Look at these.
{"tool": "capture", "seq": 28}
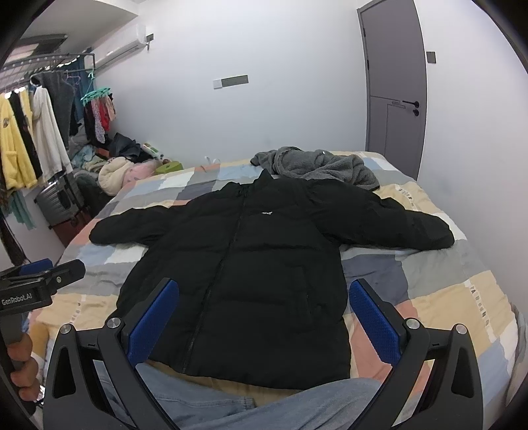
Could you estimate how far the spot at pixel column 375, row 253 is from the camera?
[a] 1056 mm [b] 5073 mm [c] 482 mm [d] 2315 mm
c

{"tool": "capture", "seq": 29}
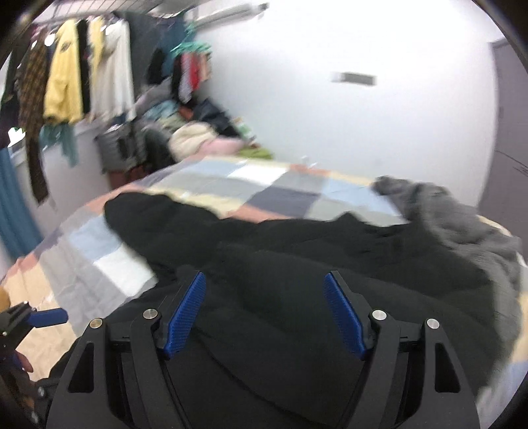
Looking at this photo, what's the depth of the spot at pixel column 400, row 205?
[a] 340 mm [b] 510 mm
b

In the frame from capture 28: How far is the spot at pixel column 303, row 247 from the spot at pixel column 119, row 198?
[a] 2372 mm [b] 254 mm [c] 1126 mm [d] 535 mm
c

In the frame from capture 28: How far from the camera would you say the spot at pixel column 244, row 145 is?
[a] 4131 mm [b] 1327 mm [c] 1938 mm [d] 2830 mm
c

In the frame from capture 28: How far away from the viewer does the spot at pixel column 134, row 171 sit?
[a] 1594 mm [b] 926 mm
a

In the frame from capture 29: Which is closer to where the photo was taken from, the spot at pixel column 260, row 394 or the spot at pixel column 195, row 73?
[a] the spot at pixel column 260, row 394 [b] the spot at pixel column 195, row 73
a

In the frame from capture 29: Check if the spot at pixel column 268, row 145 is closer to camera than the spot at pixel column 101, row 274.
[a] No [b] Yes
a

